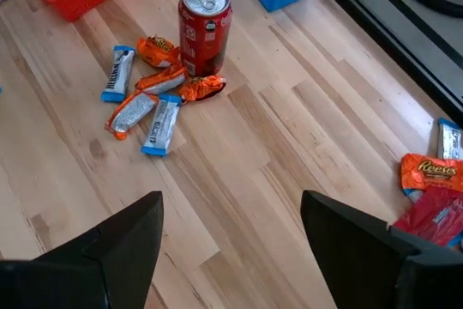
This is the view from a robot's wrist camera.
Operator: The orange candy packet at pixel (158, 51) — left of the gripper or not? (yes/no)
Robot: yes
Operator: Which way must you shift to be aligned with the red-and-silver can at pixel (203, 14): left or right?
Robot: left
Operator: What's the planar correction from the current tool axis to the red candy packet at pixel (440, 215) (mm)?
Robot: 293 mm to the right / 148 mm down
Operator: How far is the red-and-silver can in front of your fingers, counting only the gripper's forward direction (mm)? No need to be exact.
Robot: 248 mm
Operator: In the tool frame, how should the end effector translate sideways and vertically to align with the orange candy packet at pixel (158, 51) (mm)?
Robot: 87 mm to the left / 53 mm up
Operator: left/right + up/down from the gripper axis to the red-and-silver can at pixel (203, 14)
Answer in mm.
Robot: 19 mm to the left / 93 mm up
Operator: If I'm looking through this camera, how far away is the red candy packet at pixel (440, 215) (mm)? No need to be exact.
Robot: 365 mm
